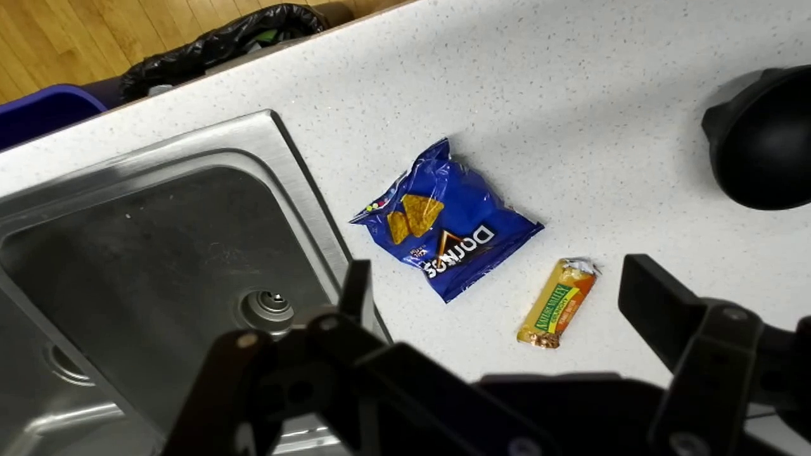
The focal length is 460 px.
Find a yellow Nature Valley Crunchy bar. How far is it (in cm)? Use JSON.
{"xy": [557, 303], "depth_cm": 50.6}
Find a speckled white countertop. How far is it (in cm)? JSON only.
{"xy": [620, 82], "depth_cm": 40.7}
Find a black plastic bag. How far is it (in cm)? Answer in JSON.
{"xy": [215, 50], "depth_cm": 81.3}
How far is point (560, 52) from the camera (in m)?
0.397
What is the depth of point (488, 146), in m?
0.442
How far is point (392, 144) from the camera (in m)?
0.446
